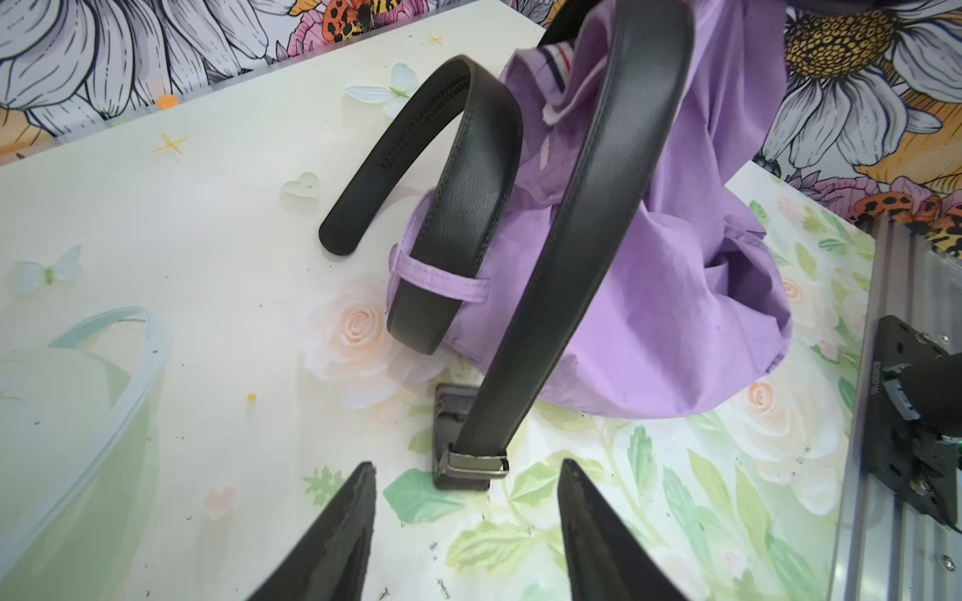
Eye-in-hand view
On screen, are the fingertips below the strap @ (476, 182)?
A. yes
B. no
A
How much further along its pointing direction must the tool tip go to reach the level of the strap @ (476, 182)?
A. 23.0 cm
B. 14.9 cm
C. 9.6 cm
C
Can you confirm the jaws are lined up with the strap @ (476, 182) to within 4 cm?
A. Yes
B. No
B
